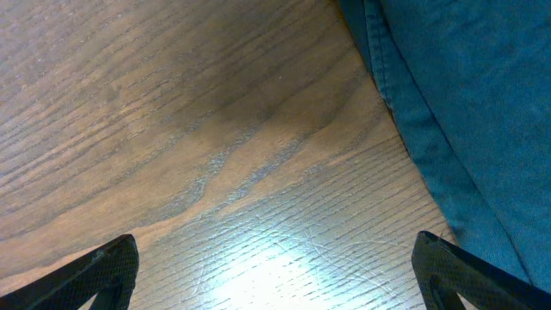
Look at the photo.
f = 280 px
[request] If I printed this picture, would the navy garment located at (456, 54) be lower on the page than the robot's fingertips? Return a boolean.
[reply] False
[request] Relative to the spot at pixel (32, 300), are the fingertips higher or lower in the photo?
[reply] Higher
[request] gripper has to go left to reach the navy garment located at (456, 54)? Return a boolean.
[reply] False
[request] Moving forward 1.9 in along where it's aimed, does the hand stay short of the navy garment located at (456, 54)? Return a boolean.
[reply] True
